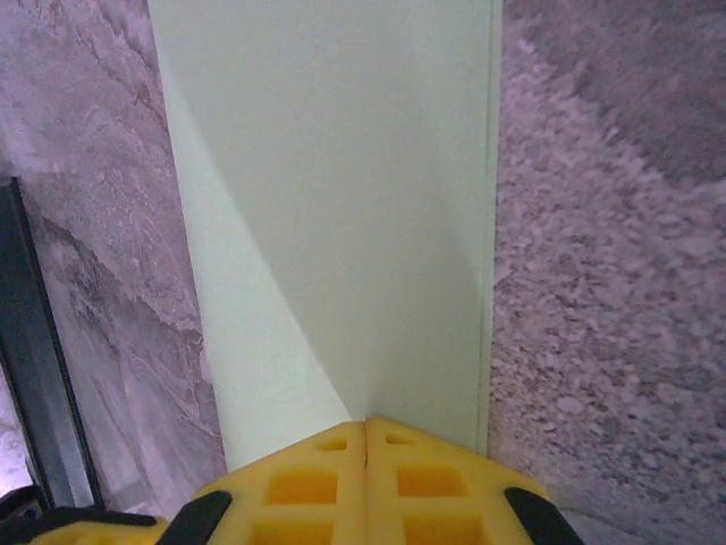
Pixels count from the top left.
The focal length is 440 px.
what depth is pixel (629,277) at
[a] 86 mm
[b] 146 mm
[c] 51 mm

[c] 51 mm

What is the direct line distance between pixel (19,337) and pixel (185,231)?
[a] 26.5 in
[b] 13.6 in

[b] 13.6 in

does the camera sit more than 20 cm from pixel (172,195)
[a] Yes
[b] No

[b] No

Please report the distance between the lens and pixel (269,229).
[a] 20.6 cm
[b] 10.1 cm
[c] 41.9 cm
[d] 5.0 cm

[b] 10.1 cm

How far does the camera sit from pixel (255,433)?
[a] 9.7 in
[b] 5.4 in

[b] 5.4 in

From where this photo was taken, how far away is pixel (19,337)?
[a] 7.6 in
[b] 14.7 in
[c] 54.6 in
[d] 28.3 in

[b] 14.7 in

